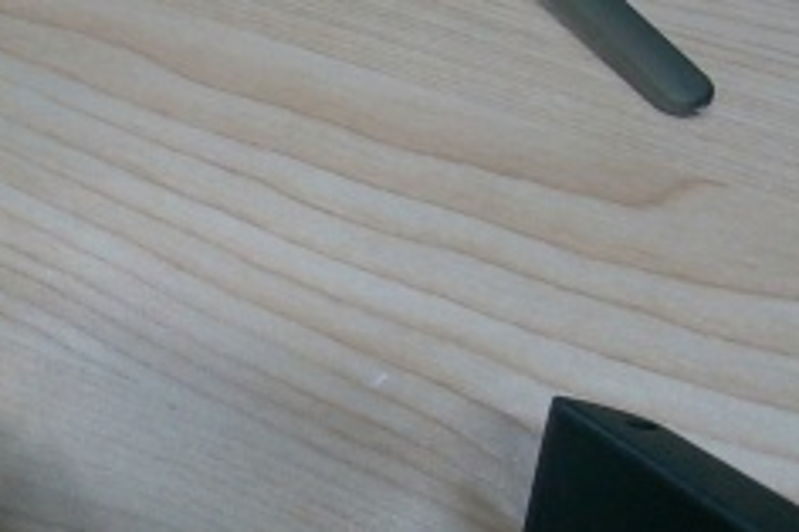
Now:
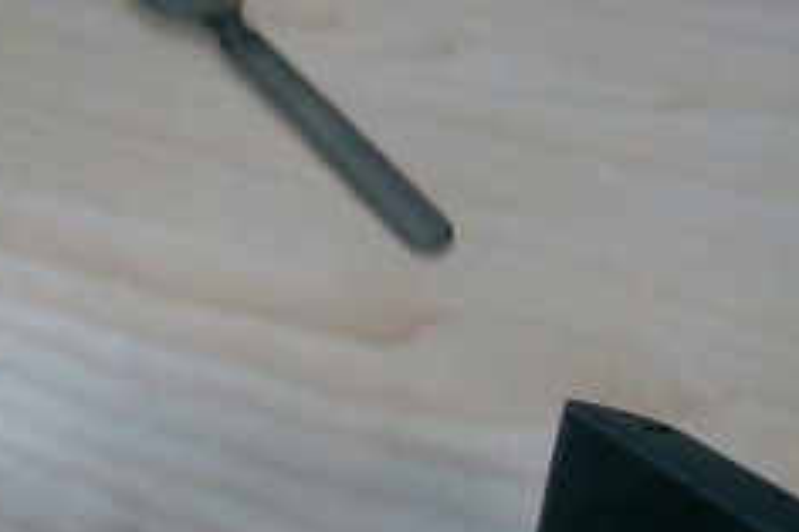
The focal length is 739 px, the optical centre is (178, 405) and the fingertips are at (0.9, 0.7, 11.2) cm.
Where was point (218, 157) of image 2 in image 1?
[434, 5]
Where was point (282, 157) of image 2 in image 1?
[511, 9]
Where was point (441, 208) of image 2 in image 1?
[701, 68]
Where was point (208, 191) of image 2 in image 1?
[423, 39]
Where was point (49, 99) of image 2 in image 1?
out of view
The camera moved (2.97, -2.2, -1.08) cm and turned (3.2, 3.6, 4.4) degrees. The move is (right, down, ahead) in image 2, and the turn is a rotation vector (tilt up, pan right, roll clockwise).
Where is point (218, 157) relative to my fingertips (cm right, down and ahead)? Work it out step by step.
In image 1: (434, 5)
Lens distortion: small
Without the rotation = (434, 5) rotated by (-3.2, -3.6, -4.4) degrees = (348, 48)
Parallax in x = 348 - 218 = 130 px
Pixels from centre = 348 - 178 = 170 px
Depth = (focal length × move right - pixels from centre × move ahead) / parallax = (739 × 2.97 - 170 × (-1.08)) / 130 = (2194.83 - (-183.6)) / 130 = 2378.43 / 130 = 18.3 cm
Right of the camera = (x - centre x) × depth / focal length = (218 - 178) × 18.3 / 739 = 1.0 cm
Down from the camera = (y - centre y) × depth / focal length = (157 - 405) × 18.3 / 739 = -6.1 cm
From the fingertips = (right, down, depth) - fingertips = (1.0, -6.1, 18.3) - (0.9, 0.7, 11.2) = (0.1, -6.8, 7.1) cm
Between the fingers? no
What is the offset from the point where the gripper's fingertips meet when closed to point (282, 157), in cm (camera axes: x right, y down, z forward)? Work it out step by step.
In image 1: (511, 9)
Lens distortion: small
Without the rotation = (511, 9) rotated by (-3.2, -3.6, -4.4) degrees = (420, 48)
Parallax in x = 420 - 282 = 138 px
Pixels from centre = 420 - 178 = 242 px
Depth = (focal length × move right - pixels from centre × move ahead) / parallax = (739 × 2.97 - 242 × (-1.08)) / 138 = (2194.83 - (-261.36)) / 138 = 2456.19 / 138 = 17.8 cm
Right of the camera = (x - centre x) × depth / focal length = (282 - 178) × 17.8 / 739 = 2.5 cm
Down from the camera = (y - centre y) × depth / focal length = (157 - 405) × 17.8 / 739 = -6.0 cm
From the fingertips = (right, down, depth) - fingertips = (2.5, -6.0, 17.8) - (0.9, 0.7, 11.2) = (1.6, -6.7, 6.6) cm
Between the fingers? no
